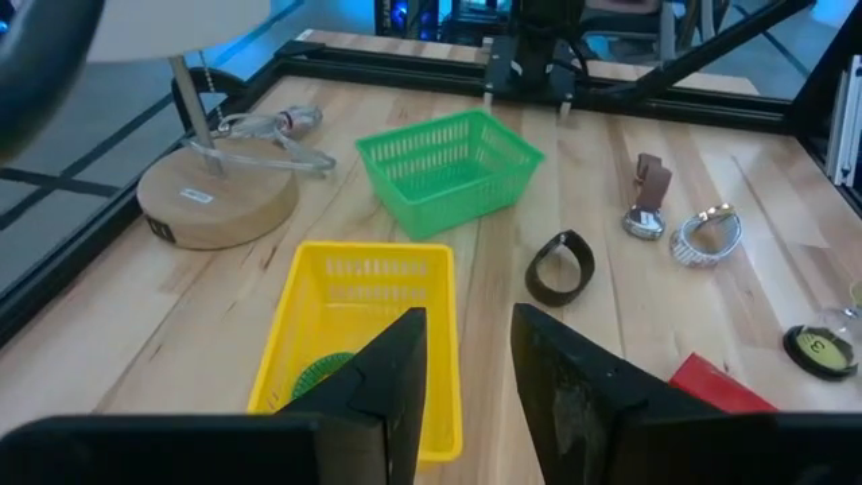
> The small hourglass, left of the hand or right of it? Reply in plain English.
Right for the small hourglass.
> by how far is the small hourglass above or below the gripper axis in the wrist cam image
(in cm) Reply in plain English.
13 cm down in the tool frame.
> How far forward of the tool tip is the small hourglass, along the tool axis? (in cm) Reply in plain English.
Close to 19 cm.
